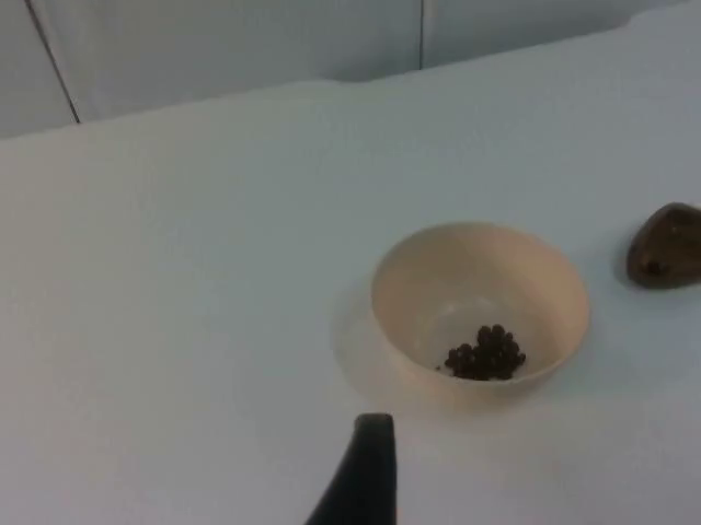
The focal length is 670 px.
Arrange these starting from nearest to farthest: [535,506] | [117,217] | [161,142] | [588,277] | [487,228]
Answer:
[535,506] → [487,228] → [588,277] → [117,217] → [161,142]

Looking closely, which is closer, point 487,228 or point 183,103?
point 487,228

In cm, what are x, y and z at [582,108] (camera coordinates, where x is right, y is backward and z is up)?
(23.9, -71.2, 17.5)

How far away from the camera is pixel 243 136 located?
27.71 inches

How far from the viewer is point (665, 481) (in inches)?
16.87

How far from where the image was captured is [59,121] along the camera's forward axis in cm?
71.5

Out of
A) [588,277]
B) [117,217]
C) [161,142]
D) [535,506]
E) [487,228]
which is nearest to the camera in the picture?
[535,506]

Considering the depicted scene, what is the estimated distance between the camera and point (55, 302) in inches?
21.74

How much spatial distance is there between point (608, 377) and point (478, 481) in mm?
128

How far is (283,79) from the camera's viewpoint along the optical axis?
76.4cm

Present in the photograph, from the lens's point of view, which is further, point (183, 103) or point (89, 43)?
point (183, 103)

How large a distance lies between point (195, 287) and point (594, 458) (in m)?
0.330

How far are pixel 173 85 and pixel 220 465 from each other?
0.445 meters

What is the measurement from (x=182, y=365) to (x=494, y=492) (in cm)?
24.1

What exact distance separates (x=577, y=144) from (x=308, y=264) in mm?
304

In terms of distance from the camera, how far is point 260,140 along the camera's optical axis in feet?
2.290

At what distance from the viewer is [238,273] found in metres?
0.567

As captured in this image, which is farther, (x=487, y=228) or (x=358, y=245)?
(x=358, y=245)

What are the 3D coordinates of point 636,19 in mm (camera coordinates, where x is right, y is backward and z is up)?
(350, -840, 317)

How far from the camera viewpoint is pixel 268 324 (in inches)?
20.80

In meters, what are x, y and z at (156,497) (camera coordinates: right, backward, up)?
(-0.127, -0.434, -0.143)

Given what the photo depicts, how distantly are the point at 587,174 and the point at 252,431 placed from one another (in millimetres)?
395

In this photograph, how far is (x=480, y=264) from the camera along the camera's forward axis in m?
0.511
